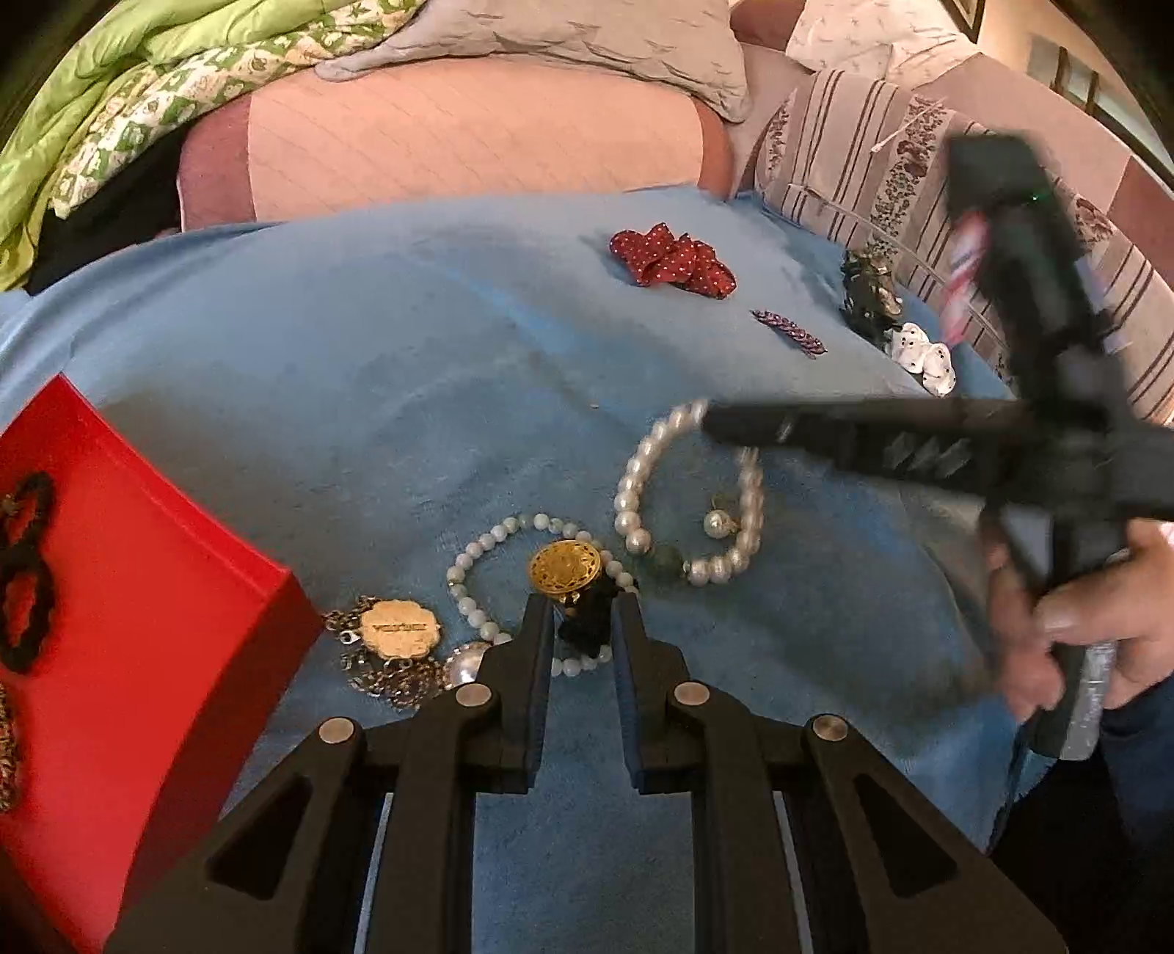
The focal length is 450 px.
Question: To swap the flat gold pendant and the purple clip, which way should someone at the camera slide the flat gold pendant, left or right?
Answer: Right.

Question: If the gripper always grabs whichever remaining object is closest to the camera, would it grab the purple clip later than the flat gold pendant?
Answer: Yes.

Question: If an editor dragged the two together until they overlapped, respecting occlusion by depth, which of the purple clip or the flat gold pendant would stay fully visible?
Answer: The flat gold pendant.

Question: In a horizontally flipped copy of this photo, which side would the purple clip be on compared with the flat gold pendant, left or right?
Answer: Left.

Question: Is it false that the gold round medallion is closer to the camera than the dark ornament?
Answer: No.

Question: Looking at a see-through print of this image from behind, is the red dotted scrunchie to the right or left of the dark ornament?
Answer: Right.

